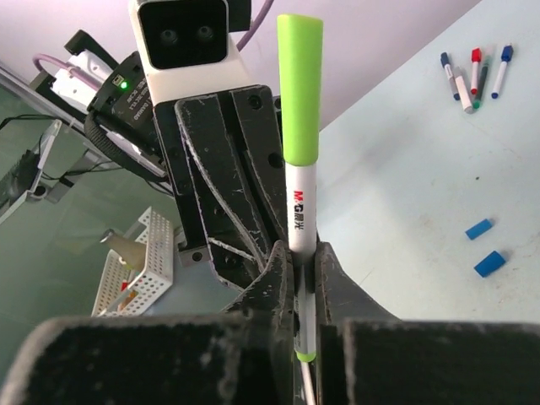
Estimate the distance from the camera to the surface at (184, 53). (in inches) 7.7
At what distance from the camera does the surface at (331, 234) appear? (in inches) 24.1
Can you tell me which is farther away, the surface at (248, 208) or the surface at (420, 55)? surface at (420, 55)
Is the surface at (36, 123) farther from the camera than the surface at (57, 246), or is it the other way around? surface at (57, 246)
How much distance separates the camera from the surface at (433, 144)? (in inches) 21.8
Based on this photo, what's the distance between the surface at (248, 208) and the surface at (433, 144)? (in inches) 18.7
